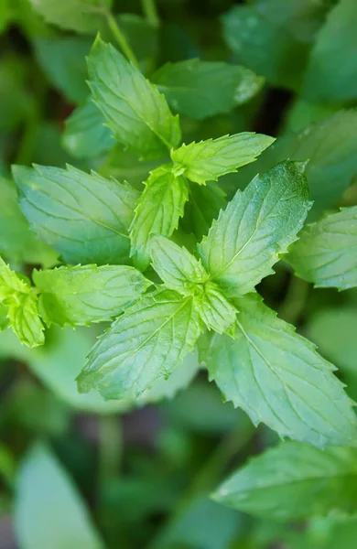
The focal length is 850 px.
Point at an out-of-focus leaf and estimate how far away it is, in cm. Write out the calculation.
Location: (205, 87)
Endpoints: (152, 80), (260, 87)
Size in the image = sqrt((260 - 152)^2 + (87 - 80)^2) = 108 px
Physical size: about 3.7 cm
Distance from the camera = focal length * physical size / size in the image = 850 * 3.7 / 108 = 29.1 cm
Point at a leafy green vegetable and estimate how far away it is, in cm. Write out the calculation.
Location: (256, 228)
Endpoints: (217, 283), (303, 164)
Size in the image = sqrt((303 - 217)^2 + (283 - 164)^2) = 147 px
Physical size: about 4.3 cm
Distance from the camera = focal length * physical size / size in the image = 850 * 4.3 / 147 = 24.9 cm
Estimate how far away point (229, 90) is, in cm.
29.2
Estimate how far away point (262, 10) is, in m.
0.325
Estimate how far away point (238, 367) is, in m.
0.262
